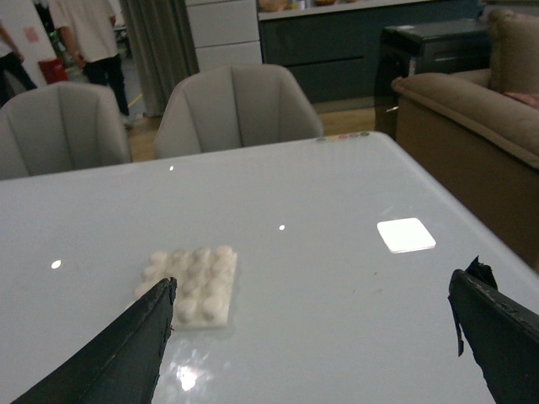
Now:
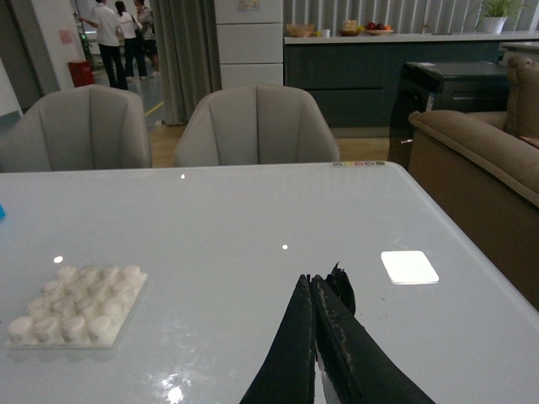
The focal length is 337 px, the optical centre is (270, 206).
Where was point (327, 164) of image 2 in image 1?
[311, 140]
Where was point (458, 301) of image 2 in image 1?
[454, 267]
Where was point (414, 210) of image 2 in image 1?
[403, 179]
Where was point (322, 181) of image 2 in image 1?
[308, 158]
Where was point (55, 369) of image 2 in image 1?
hidden
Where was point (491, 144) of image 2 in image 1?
[476, 103]
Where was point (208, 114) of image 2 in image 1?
[184, 100]
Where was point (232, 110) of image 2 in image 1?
[209, 94]
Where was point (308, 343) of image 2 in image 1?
on the gripper
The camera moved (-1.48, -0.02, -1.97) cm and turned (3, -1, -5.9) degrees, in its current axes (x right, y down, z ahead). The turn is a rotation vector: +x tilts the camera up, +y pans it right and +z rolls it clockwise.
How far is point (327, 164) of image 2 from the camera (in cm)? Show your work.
In image 1: (311, 140)
Lens distortion: small
Corrected for the turn = (311, 140) rotated by (-3, 1, 5.9) degrees = (322, 163)
Disparity in x = 322 − 327 = -5 px, too small to triangulate
Estimated depth ≈ 87.8 cm
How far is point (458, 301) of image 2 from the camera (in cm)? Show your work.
In image 1: (454, 267)
Lens distortion: small
Corrected for the turn = (454, 267) rotated by (-3, 1, 5.9) degrees = (456, 305)
Disparity in y = 305 − 301 = 4 px, too small to triangulate
Estimated depth ≈ 45.7 cm
